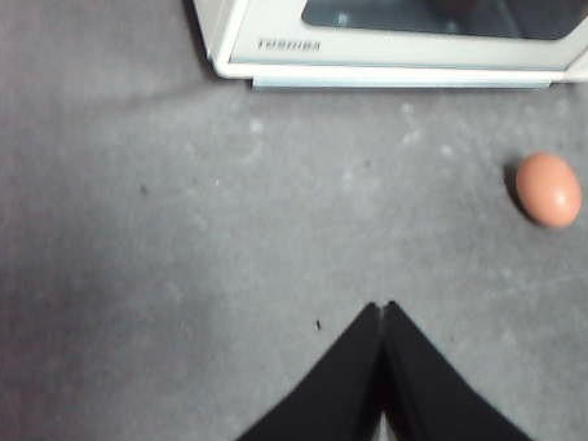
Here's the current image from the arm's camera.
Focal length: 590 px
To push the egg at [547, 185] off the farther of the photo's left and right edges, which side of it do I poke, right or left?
Right.

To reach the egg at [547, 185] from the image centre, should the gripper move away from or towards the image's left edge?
Away from.

